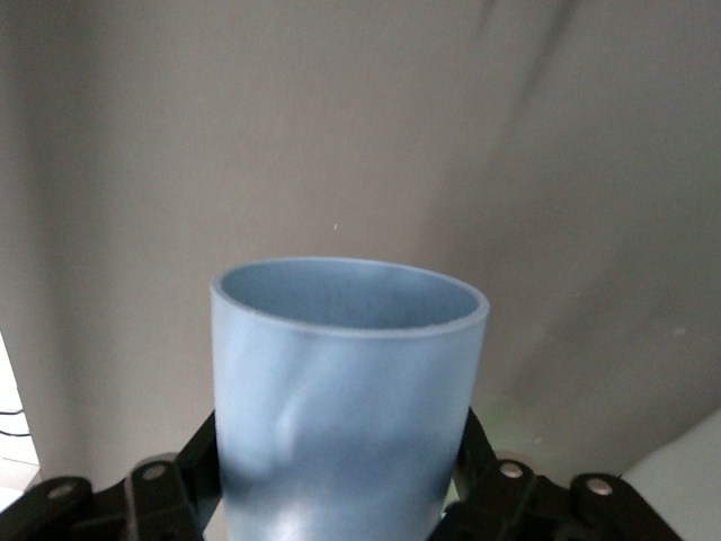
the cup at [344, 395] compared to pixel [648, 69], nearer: the cup at [344, 395]
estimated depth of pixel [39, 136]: 52.5 centimetres
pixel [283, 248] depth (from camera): 59.7 centimetres
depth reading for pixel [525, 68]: 43.8 centimetres
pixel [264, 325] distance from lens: 9.3 centimetres
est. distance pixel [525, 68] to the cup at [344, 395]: 44.9 centimetres
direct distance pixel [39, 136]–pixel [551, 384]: 81.1 centimetres
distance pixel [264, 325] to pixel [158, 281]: 62.6 centimetres
